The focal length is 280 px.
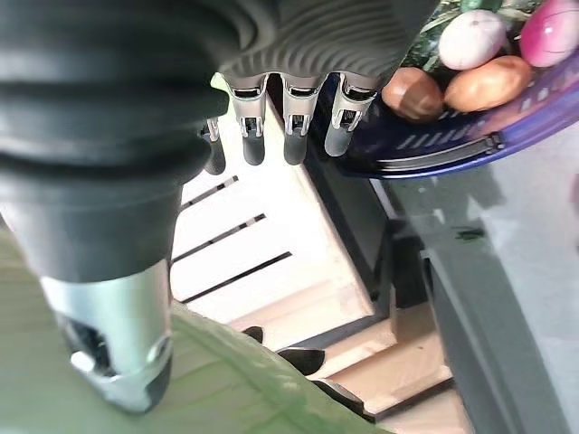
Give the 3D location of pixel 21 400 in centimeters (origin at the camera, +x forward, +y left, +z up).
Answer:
(7.1, 6.3, -4.2)

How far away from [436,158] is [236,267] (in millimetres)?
347

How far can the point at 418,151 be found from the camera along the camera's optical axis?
38.8 cm

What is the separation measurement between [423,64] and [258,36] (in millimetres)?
490

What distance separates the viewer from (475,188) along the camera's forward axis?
2.160 feet

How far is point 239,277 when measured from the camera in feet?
1.698

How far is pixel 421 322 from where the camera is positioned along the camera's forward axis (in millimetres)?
398

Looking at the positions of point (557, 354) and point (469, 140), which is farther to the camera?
point (557, 354)

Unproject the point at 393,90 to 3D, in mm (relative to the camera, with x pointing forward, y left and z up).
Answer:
(444, -183, 216)

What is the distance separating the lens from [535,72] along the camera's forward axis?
1.181 feet

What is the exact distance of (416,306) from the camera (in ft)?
1.387

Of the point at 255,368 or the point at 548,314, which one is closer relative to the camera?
the point at 255,368

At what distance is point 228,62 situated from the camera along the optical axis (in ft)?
0.211

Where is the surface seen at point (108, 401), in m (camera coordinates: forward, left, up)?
(0.074, 0.042, -0.043)

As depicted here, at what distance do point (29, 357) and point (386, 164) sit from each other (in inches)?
15.32

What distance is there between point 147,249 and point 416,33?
9.0 centimetres

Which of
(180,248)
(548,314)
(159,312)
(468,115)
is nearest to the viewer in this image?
(159,312)

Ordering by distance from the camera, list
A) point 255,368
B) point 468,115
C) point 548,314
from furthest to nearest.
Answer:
point 548,314 → point 468,115 → point 255,368

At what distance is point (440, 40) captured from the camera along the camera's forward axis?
0.395 meters

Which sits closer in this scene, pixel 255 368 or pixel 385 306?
pixel 255 368

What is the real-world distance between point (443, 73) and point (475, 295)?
1.962 feet

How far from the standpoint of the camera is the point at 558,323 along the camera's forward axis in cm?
66.0

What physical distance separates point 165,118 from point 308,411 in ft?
0.388
